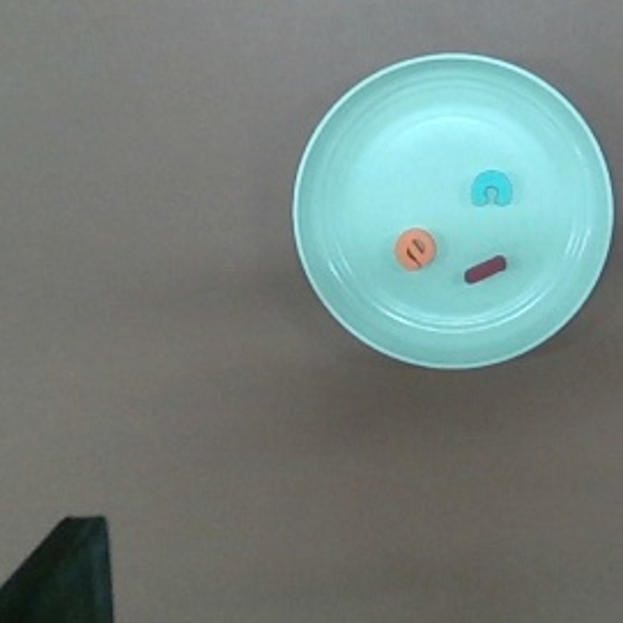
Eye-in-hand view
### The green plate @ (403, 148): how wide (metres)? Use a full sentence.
The real-world width of the green plate @ (403, 148) is close to 0.196 metres.

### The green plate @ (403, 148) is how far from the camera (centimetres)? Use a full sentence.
The green plate @ (403, 148) appears at a camera distance of 56.3 centimetres.

